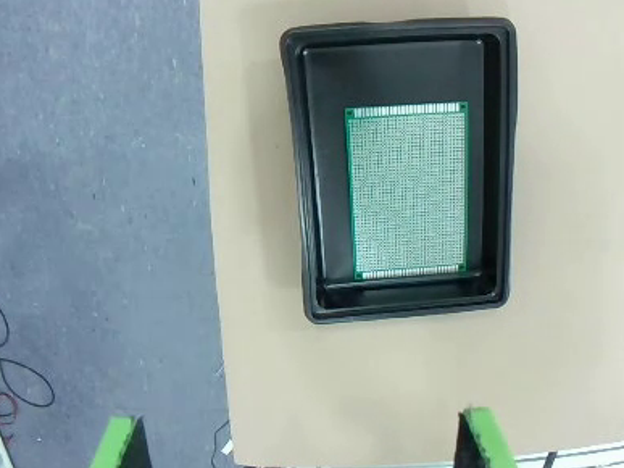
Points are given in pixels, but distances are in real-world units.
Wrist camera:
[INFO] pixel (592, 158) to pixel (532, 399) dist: 206 mm
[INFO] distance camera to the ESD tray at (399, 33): 321 mm
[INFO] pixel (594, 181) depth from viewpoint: 381 mm
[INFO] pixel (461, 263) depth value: 401 mm
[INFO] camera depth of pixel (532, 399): 452 mm
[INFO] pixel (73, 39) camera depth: 1153 mm
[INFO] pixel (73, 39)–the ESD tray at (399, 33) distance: 1057 mm
